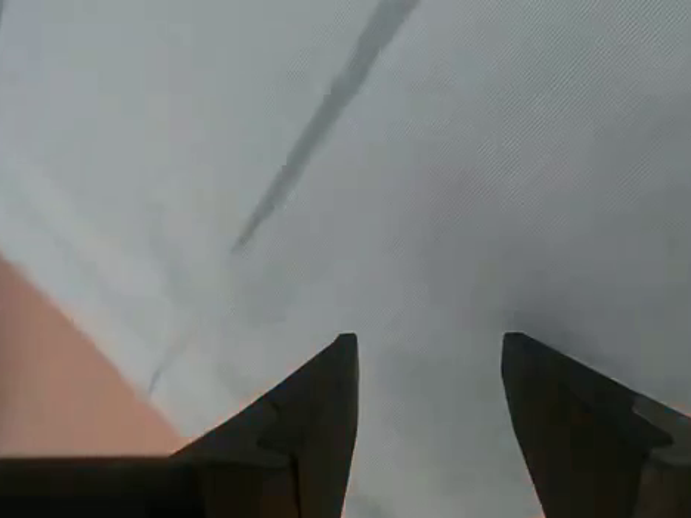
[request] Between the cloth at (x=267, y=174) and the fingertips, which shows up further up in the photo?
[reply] the cloth at (x=267, y=174)
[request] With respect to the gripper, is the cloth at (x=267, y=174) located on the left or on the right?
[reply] left
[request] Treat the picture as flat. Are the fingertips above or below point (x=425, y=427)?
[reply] above
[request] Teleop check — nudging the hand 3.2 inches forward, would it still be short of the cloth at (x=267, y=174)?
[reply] no
